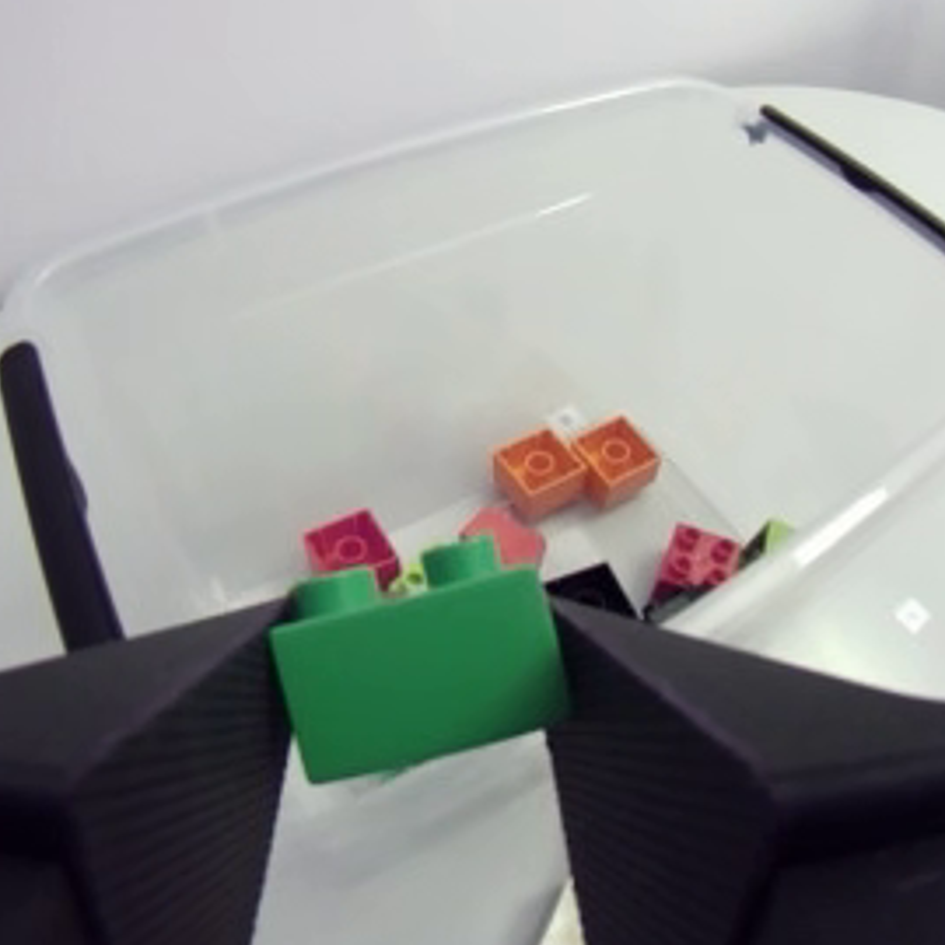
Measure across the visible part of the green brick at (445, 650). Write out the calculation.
Real span ~ 3.1 cm
Edge pixels: (283, 692), (551, 623)
Apparent span = sqrt((551 - 283)**2 + (692 - 623)**2) = 277 px
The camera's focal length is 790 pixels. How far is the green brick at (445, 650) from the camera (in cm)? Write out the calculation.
Depth = focal length * real span / apparent span = 790 * 3.1 / 277 = 8.8 cm
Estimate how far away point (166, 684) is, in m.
0.061
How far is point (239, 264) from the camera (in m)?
0.245
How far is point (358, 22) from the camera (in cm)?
50.1
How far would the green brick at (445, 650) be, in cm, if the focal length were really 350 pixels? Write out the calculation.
Depth = focal length * real span / apparent span = 350 * 3.1 / 277 = 3.9 cm
